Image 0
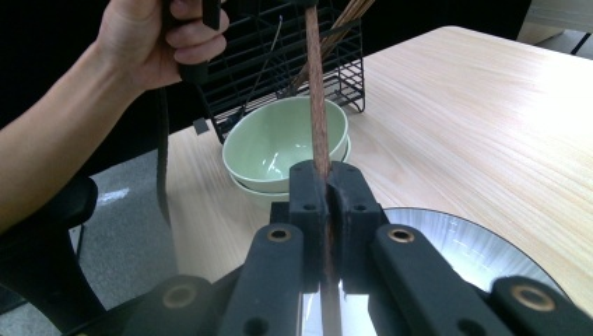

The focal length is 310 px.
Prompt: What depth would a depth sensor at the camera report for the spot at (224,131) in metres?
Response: 0.416

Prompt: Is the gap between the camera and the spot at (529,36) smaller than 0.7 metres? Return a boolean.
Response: False

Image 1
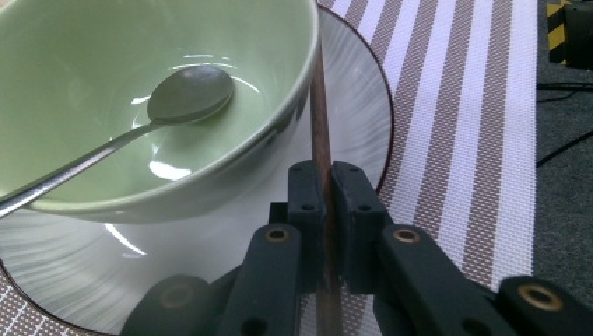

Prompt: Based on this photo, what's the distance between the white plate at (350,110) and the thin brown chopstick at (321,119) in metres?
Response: 0.038

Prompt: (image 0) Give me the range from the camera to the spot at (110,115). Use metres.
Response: 0.275

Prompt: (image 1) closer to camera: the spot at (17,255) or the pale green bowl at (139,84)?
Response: spot at (17,255)

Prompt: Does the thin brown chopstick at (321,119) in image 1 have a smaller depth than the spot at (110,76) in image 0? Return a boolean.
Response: True

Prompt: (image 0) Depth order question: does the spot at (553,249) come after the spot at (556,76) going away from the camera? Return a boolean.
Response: False

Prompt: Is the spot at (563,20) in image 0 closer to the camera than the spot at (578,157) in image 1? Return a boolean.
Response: False

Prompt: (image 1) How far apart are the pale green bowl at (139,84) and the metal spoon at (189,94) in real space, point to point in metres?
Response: 0.031

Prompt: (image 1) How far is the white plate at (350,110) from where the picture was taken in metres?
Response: 0.146

